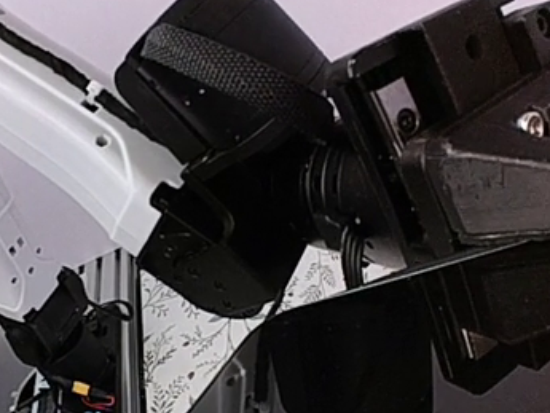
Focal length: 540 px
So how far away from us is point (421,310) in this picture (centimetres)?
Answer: 10.4 centimetres
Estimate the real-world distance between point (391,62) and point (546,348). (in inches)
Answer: 2.9 inches
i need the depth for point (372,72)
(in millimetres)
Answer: 123 millimetres
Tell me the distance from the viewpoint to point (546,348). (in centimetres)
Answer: 8.1 centimetres
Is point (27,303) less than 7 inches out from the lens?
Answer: No
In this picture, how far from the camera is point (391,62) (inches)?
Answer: 4.9 inches
